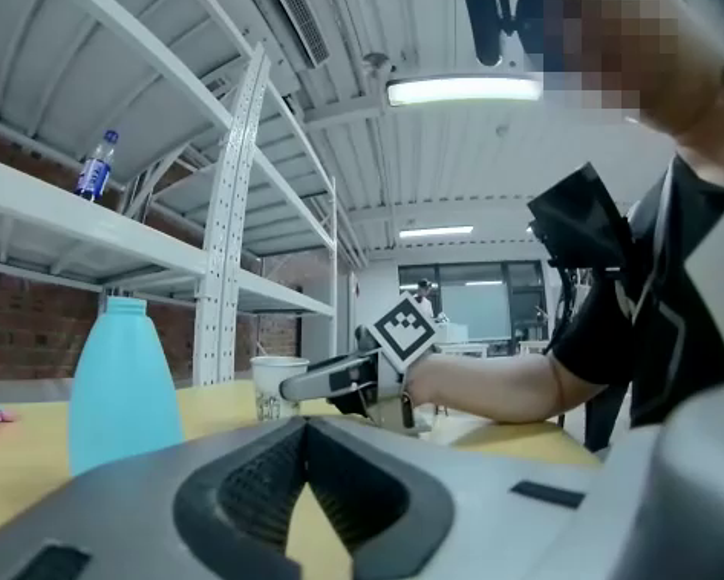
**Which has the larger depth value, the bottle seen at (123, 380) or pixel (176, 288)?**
pixel (176, 288)

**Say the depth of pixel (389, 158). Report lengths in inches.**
100.2 inches

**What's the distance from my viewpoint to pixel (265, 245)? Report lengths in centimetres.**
136.0 centimetres

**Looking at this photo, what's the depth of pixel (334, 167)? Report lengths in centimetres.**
263.4 centimetres

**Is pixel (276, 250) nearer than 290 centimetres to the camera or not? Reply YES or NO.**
YES

